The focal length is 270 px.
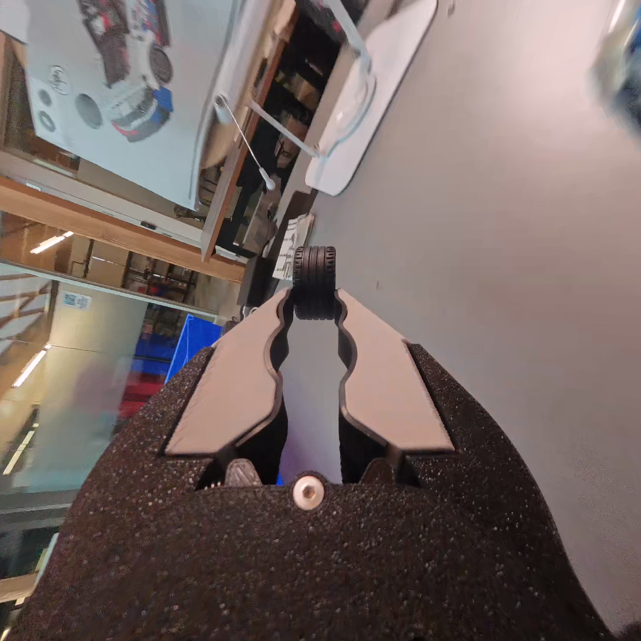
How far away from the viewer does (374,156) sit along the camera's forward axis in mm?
315

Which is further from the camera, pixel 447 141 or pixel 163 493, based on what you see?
pixel 447 141

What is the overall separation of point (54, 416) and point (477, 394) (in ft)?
18.506

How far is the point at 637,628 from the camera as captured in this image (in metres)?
0.095

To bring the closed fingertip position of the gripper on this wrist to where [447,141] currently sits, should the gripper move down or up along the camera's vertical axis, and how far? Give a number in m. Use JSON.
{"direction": "up", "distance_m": 0.138}

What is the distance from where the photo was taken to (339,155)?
1.260ft

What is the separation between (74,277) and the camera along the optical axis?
125.94 inches

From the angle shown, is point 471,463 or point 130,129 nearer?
point 471,463

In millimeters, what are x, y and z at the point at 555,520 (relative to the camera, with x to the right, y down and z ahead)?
(105, 89, 120)

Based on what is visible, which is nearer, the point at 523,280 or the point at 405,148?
the point at 523,280

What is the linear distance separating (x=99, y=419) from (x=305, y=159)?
538.1 centimetres

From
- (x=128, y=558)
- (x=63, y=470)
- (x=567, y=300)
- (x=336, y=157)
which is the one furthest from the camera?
(x=63, y=470)

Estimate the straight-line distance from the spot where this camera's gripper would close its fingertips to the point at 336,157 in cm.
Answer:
32.8

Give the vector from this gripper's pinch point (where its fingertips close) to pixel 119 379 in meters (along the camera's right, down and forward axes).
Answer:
(-3.025, 0.904, 3.885)

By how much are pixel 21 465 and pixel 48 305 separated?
8.998ft

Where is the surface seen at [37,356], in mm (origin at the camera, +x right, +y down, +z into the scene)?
(-3678, 466, 3492)

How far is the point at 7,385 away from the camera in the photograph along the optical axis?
3.508m

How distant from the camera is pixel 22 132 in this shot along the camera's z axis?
8.588ft

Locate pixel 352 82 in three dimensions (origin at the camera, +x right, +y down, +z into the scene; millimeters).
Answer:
(48, -357, 405)

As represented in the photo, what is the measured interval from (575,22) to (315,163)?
0.339 m

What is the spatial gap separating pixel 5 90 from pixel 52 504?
571.7cm

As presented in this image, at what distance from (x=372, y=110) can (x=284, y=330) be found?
36.4 cm

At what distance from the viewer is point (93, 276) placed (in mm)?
3463

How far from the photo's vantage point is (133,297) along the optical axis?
142.24 inches

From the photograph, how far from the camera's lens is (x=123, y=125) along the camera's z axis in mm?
297

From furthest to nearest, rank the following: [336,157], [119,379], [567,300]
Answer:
[119,379] > [336,157] > [567,300]

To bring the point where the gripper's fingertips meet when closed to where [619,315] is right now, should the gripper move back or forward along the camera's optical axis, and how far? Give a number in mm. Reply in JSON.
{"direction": "back", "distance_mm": 34}
